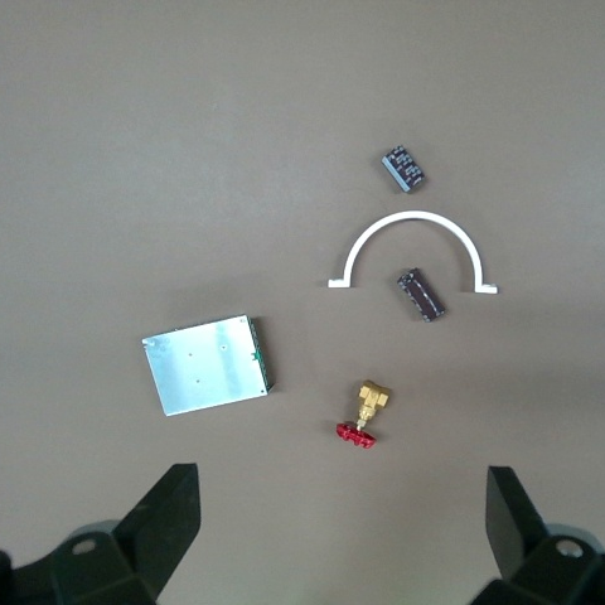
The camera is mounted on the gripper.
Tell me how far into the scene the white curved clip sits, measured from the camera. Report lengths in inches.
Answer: 22.2 in
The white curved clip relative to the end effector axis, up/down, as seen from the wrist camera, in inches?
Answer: Up by 5.3 in
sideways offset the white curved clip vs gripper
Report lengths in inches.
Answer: Right by 2.2 in
